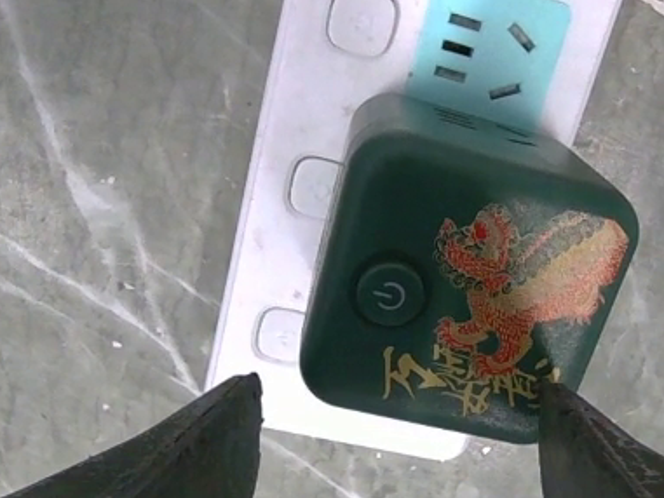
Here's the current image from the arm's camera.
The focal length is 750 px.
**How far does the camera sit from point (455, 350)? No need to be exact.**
14cm.

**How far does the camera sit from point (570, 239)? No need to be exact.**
14cm.

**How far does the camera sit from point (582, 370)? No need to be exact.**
15cm.

